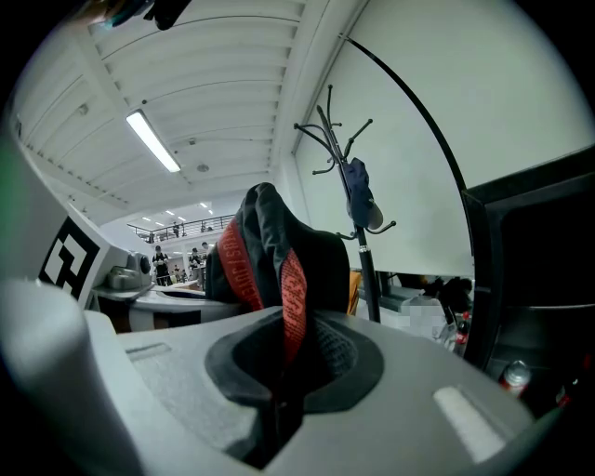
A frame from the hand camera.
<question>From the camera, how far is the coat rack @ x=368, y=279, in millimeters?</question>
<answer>about 509 mm</answer>
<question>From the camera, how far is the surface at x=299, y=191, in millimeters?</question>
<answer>about 2122 mm</answer>
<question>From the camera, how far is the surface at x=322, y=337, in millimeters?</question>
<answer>about 81 mm</answer>
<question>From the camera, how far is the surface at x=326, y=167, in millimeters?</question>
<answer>about 1374 mm</answer>
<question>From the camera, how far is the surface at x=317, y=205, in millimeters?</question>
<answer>about 1768 mm</answer>
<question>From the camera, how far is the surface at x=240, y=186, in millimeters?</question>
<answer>about 3057 mm</answer>
